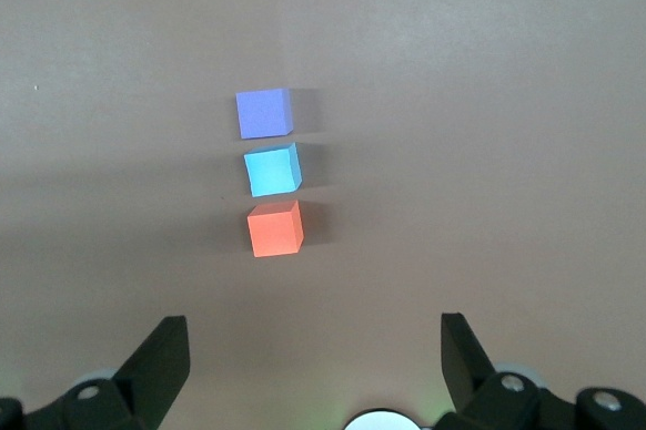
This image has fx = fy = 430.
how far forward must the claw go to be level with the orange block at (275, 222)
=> 424 mm.
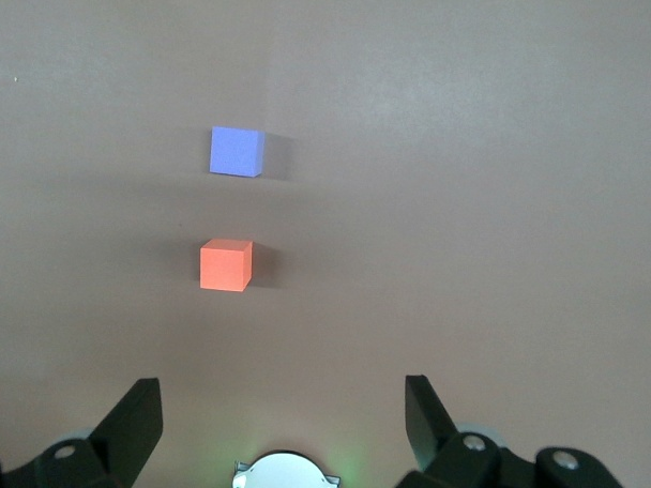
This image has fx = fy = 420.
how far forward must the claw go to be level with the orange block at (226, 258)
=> 422 mm.
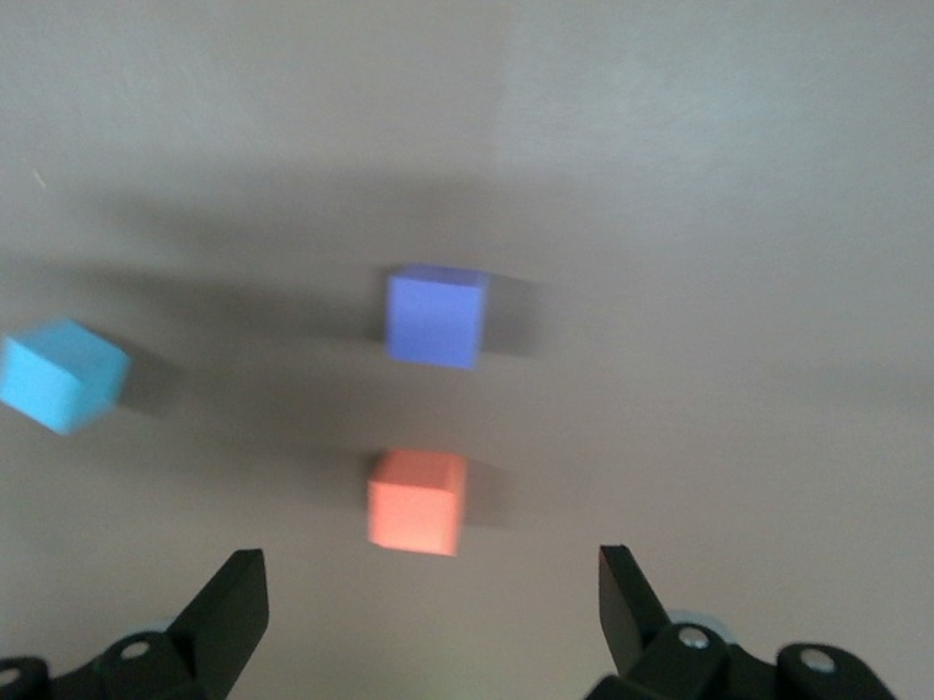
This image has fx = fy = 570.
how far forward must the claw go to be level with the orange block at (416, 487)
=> 281 mm.
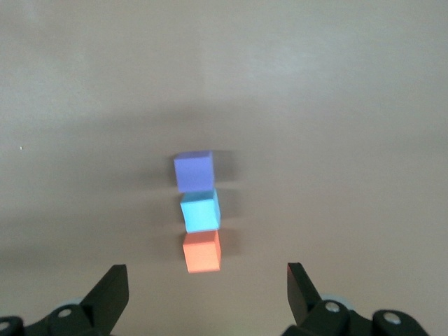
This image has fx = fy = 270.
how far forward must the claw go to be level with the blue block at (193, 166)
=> 311 mm.
